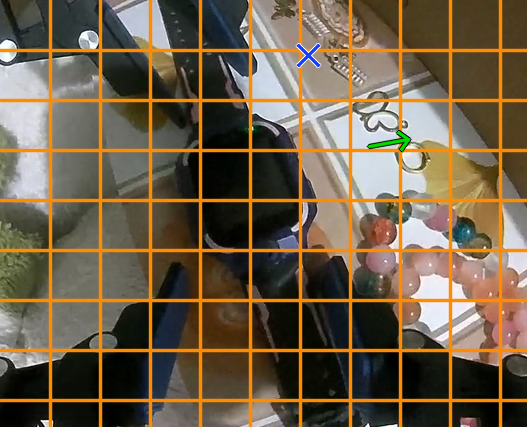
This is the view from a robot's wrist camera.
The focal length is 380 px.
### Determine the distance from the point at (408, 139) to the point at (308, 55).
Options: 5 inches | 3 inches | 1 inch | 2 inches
2 inches

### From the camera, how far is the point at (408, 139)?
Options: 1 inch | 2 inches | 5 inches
5 inches

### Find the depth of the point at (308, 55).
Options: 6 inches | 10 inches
6 inches

